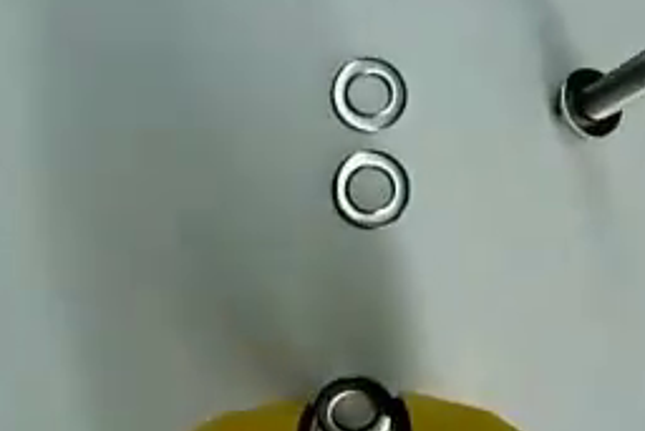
The estimated width of the small steel washer at [361, 69] is 19 millimetres.
In this image, the depth of the small steel washer at [361, 69] is roughly 140 millimetres.
